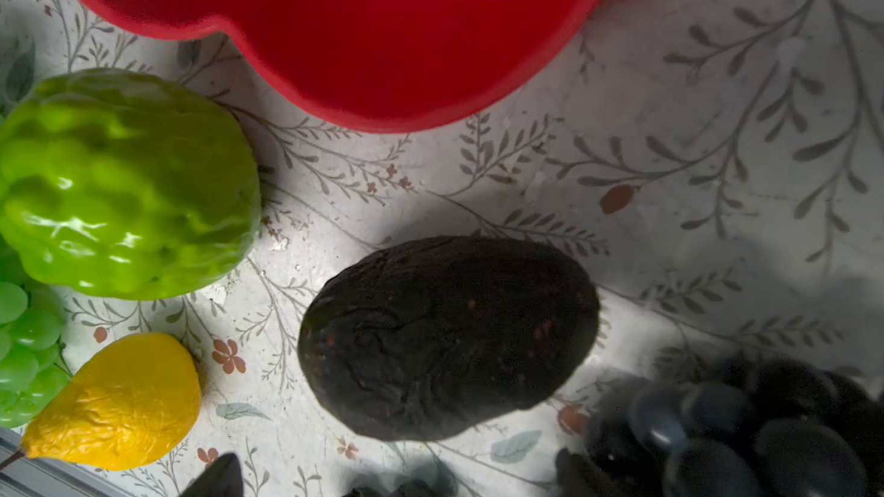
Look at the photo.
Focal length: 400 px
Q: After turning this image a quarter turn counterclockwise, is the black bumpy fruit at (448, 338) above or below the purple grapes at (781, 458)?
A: below
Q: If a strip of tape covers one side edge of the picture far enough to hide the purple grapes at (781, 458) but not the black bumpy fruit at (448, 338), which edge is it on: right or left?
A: right
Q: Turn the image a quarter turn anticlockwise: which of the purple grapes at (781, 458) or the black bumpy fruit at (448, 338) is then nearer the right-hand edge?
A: the purple grapes
